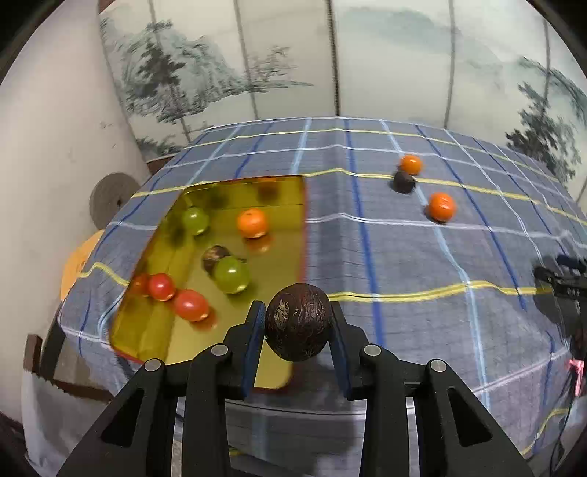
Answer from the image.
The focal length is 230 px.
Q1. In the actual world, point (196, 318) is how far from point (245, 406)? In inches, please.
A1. They're about 3.7 inches apart.

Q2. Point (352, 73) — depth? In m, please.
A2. Close to 0.674 meters.

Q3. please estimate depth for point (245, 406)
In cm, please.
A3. That's 14.9 centimeters.

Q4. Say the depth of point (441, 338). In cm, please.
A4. Estimated at 16.4 centimeters.

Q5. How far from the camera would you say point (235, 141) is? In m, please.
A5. 0.505 meters from the camera.

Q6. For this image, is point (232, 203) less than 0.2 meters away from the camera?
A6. no

